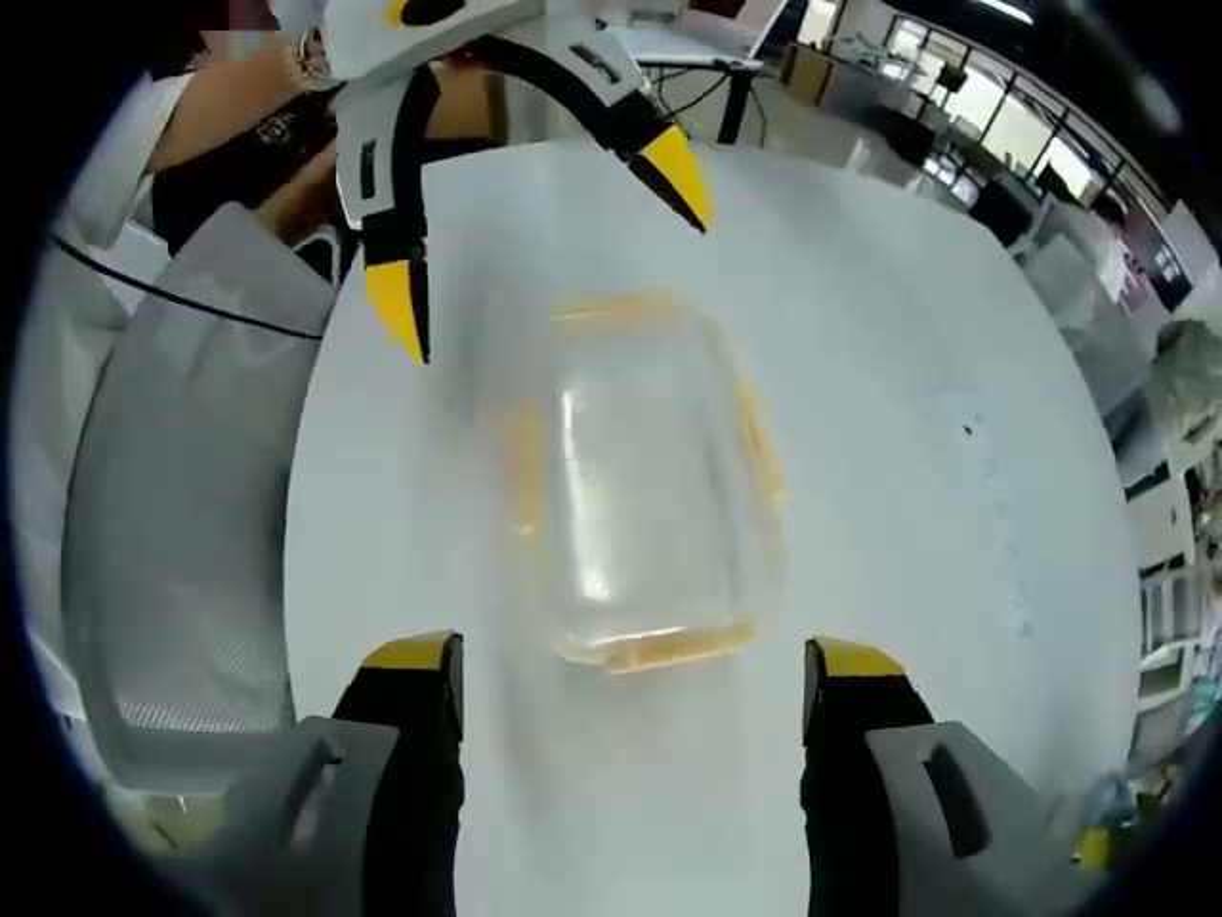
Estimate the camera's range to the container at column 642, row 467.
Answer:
25.6cm.
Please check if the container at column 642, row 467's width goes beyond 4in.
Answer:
Yes.
